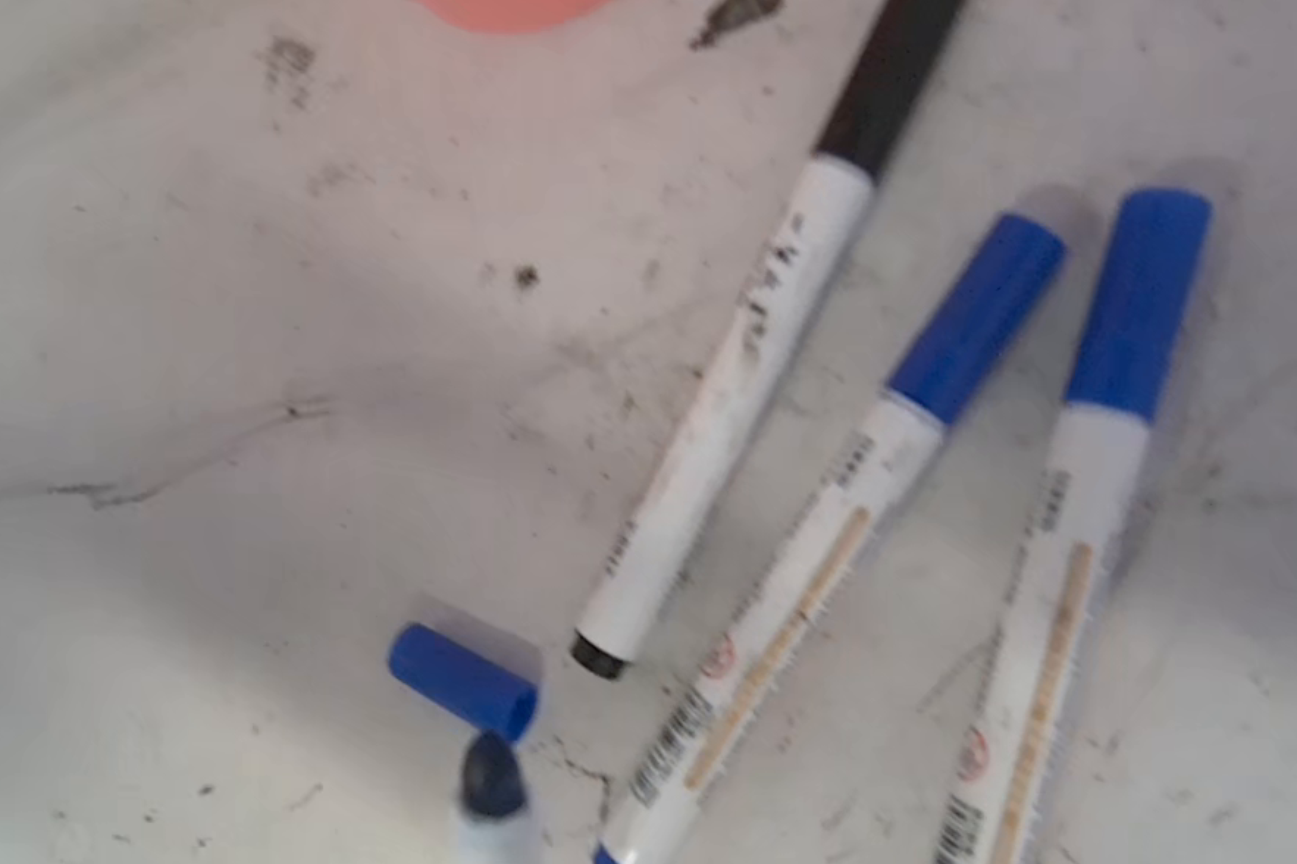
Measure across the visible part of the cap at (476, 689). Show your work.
Actual span ≈ 3.6 cm
Opposite edges: (392, 643), (532, 720)
Span in pixels = √((532 − 392)² + (720 − 643)²) = 160 px
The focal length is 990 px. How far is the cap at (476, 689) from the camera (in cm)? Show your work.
Distance from the camera = focal length × actual span ÷ span in pixels = 990 × 3.6 ÷ 160 = 22.3 cm
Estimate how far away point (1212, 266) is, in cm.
16.4
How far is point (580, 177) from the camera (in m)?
0.223
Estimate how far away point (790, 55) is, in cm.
20.1
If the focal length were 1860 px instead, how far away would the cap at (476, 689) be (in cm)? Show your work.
Distance from the camera = focal length × actual span ÷ span in pixels = 1860 × 3.6 ÷ 160 = 41.9 cm
